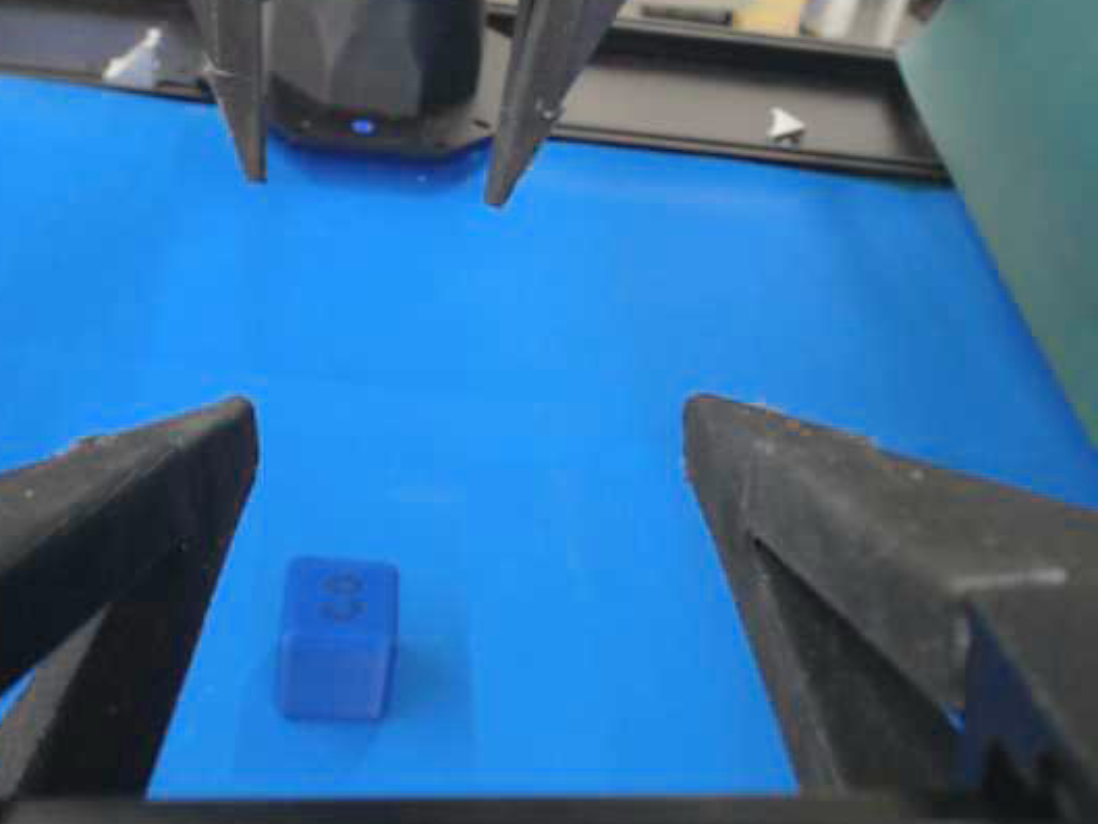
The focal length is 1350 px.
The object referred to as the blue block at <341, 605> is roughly 5.1 centimeters long.
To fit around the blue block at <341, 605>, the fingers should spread 3.5 centimeters.
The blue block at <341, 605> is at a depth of 43.8 centimeters.
